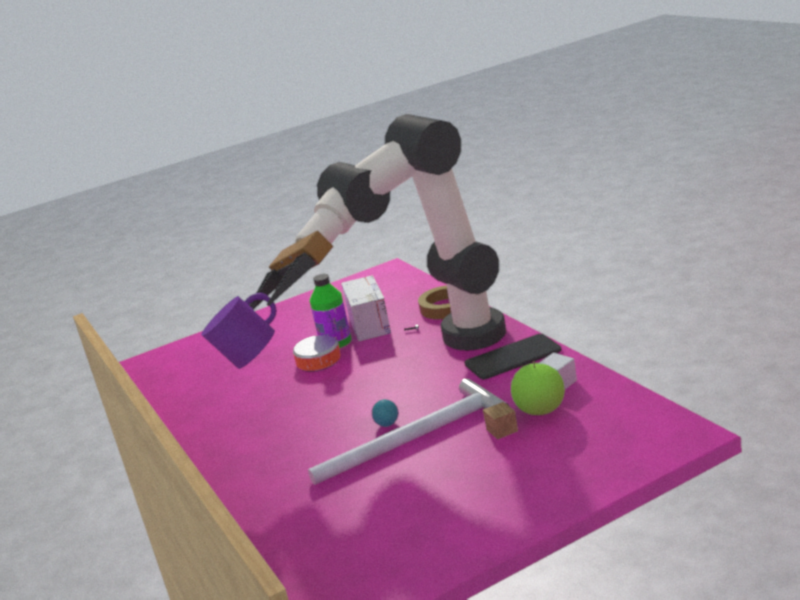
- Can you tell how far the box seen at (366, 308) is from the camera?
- Approx. 1.92 meters.
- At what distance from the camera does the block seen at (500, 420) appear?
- Approx. 1.54 meters.
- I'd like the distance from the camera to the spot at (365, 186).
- Approx. 1.70 meters.
